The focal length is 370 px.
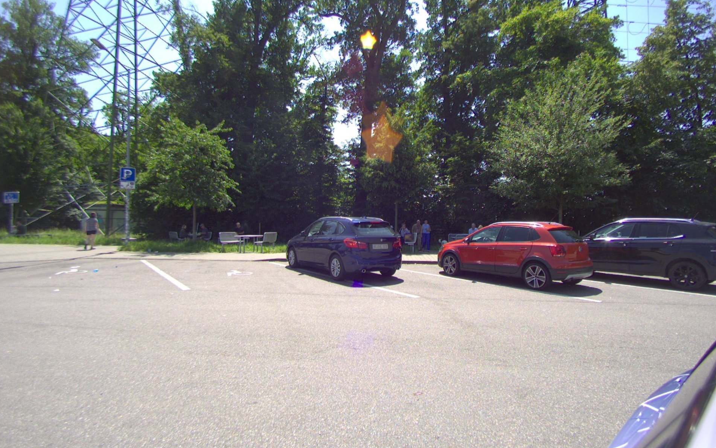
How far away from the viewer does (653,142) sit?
70.0 feet

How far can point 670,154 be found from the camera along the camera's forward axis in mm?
18912

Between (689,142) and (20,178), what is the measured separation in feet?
136

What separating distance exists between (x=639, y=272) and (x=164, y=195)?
17930 mm

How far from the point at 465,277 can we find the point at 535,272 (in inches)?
75.6

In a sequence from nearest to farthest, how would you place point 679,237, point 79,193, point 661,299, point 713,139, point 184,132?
1. point 661,299
2. point 679,237
3. point 184,132
4. point 713,139
5. point 79,193

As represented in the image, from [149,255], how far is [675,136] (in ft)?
88.5

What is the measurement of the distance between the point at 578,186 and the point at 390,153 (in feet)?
27.2

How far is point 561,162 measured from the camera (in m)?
16.8

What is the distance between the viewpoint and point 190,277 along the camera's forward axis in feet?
30.6

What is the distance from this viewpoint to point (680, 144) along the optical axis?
66.3 feet

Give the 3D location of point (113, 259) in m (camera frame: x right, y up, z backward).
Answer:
(-8.98, -1.23, -13.60)

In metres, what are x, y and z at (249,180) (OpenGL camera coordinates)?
(-7.61, 2.93, -26.01)

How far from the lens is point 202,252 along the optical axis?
1594 cm

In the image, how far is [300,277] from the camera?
379 inches

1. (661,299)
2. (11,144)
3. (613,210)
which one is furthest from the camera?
(11,144)

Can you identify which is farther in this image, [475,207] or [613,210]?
[475,207]

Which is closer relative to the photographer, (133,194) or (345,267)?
(345,267)

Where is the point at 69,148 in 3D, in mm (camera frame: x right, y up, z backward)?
(-35493, 8906, -45381)

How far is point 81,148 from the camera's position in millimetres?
53338

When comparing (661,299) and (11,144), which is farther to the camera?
(11,144)

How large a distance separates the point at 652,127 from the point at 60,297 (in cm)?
2720

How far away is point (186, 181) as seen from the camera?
1776 cm
